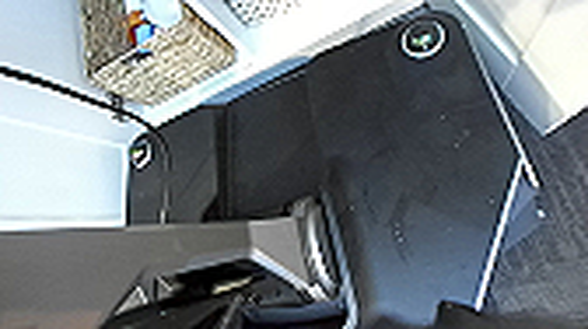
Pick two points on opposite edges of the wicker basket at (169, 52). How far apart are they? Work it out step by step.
Physical size ≈ 38.0 cm
Edge pixels: (85, 52), (232, 52)
Apparent size = 232 − 85 = 147 px
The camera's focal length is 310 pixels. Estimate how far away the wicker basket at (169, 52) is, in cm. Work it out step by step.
Distance = focal length × physical size ÷ apparent size = 310 × 38.0 ÷ 147 = 80.1 cm
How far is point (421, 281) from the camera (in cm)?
36.1
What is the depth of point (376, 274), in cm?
38.2
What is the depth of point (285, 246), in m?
0.31
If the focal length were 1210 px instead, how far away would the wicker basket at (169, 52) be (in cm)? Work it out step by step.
Distance = focal length × physical size ÷ apparent size = 1210 × 38.0 ÷ 147 = 312.8 cm
